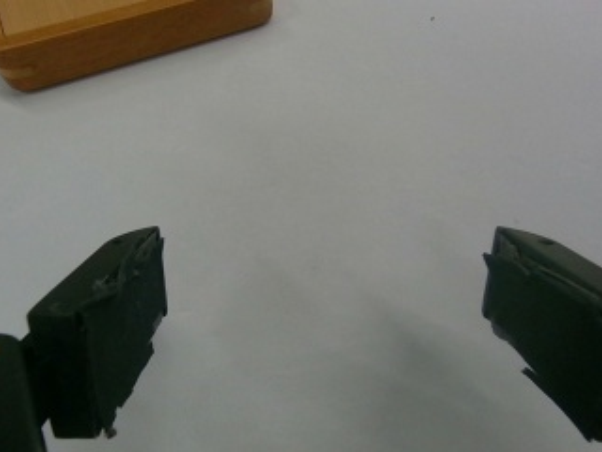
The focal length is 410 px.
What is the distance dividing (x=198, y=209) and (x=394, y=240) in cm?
6.8

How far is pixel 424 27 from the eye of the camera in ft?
0.66

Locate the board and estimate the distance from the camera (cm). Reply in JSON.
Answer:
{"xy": [117, 38], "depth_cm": 16.3}

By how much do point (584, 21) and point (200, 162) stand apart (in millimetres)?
207

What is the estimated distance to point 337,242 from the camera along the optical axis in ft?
0.46

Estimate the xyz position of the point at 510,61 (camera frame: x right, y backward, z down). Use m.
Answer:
(0.097, -0.191, -0.076)

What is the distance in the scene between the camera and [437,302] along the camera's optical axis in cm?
13.0

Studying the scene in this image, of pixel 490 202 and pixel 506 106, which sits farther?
pixel 506 106

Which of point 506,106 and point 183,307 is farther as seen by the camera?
point 506,106

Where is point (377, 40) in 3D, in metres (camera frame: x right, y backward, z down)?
(0.036, -0.193, -0.087)

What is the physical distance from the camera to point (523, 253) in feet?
0.27

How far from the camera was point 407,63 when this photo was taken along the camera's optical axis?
0.611 feet

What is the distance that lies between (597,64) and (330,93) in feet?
0.42

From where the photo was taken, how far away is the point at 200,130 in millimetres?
160

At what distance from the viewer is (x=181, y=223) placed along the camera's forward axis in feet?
0.46

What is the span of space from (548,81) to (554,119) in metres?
0.02

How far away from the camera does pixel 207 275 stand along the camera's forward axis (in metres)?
0.13
